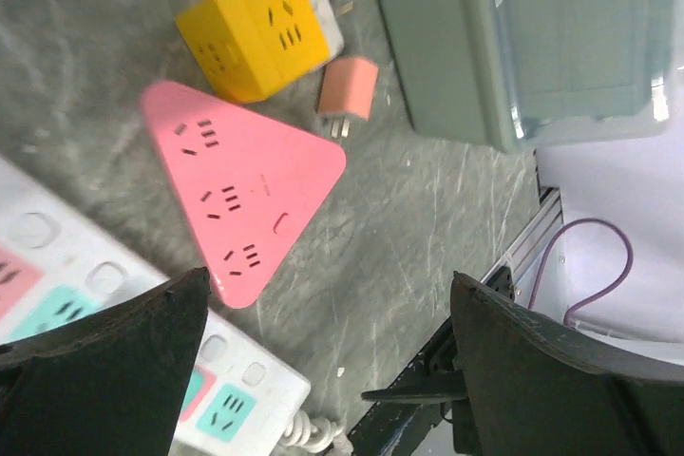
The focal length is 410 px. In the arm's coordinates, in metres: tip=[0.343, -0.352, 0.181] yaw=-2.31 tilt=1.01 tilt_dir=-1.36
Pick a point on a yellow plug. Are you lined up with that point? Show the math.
Yellow plug: pixel (258, 42)
Going straight down, the gripper lands at: (168, 231)
Offset right in the picture ~ 0.031 m
Offset up in the picture ~ 0.111 m
Picture right, in the arm's axes = (cos(yaw), sin(yaw)) = (cos(-2.31), sin(-2.31)) = (-0.674, -0.739)
Picture up, in the arm's axes = (-sin(yaw), cos(yaw)) = (0.739, -0.674)
Move = offset right * picture right + offset up * picture up = 0.031 * (-0.674, -0.739) + 0.111 * (0.739, -0.674) = (0.061, -0.098) m
Goal = tip + move = (0.343, -0.352) + (0.061, -0.098) = (0.404, -0.450) m
Distance to move = sqrt(0.061**2 + (-0.098)**2) = 0.115 m
Lined up (within 0.02 m)? 0.115 >= 0.02, so no
